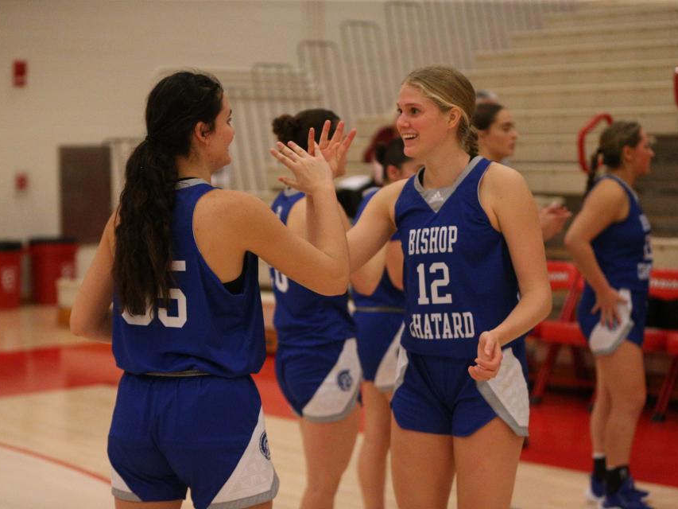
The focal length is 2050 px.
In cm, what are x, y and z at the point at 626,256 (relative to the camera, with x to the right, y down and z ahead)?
(133, 1, 948)

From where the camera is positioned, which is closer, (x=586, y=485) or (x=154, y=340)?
(x=154, y=340)

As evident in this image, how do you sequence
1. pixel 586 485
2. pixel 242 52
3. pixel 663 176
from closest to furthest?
1. pixel 586 485
2. pixel 663 176
3. pixel 242 52

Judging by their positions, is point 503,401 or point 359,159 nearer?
point 503,401

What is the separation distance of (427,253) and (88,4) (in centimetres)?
2032

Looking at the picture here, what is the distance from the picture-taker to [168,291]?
466cm

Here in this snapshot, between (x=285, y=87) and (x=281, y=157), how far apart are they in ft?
69.4

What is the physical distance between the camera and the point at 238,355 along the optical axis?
15.6 feet

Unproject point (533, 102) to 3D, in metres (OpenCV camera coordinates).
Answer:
(1.94, -1.51, 20.35)

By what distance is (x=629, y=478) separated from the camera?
30.9ft

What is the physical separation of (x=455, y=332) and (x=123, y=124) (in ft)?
68.0

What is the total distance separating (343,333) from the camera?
7.40m

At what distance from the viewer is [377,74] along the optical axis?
1097 inches

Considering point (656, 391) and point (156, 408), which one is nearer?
point (156, 408)

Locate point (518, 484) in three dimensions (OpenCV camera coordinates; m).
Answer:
(0.90, 1.16, 10.31)

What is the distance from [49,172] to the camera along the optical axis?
2519 centimetres

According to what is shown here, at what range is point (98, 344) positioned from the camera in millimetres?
19326

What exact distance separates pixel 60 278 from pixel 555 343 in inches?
444

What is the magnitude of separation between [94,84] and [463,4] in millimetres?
5761

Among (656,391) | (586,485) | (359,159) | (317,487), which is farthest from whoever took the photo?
(359,159)

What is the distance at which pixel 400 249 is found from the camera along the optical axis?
24.9 ft

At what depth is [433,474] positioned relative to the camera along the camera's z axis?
5506 mm

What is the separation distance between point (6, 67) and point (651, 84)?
887 cm
